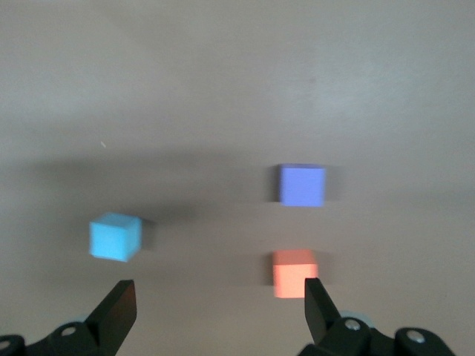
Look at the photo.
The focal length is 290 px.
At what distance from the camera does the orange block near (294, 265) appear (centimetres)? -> 46.8 centimetres
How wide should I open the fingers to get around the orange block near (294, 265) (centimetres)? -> 7.2 centimetres
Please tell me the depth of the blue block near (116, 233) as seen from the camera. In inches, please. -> 18.8 inches
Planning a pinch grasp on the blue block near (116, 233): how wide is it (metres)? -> 0.084 metres
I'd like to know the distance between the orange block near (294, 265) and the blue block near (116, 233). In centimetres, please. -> 29.9 centimetres
